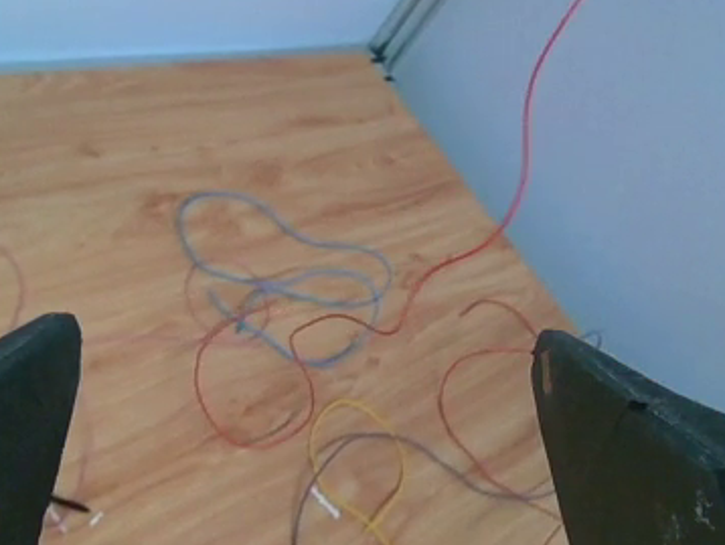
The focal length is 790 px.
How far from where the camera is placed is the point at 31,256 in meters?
0.53

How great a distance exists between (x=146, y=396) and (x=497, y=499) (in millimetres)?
285

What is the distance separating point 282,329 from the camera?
610mm

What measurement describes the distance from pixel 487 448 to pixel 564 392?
1.761ft

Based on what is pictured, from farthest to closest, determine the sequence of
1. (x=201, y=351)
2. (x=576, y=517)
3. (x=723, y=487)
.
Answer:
(x=201, y=351)
(x=576, y=517)
(x=723, y=487)

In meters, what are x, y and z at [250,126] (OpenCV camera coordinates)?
(-0.105, -0.136, 0.729)

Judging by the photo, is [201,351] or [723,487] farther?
[201,351]

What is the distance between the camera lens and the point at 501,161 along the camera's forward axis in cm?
91.1

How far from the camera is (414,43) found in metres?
0.95

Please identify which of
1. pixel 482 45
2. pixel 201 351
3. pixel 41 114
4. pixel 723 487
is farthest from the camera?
pixel 482 45

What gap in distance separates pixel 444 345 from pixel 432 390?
0.174 ft

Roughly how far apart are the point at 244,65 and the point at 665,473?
28.96 inches

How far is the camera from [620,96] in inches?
31.67

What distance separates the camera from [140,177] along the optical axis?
24.45 inches

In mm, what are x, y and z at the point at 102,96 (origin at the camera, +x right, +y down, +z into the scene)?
(-220, -149, 650)

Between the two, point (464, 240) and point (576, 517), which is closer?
point (576, 517)

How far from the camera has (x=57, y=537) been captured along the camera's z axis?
1.429 feet

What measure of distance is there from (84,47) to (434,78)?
433 millimetres

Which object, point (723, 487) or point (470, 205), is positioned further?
point (470, 205)

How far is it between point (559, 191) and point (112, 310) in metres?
0.52

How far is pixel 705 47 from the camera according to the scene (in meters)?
0.74

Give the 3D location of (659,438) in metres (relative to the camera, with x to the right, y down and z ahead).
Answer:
(0.035, 0.020, 0.098)

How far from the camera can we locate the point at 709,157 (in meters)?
0.76
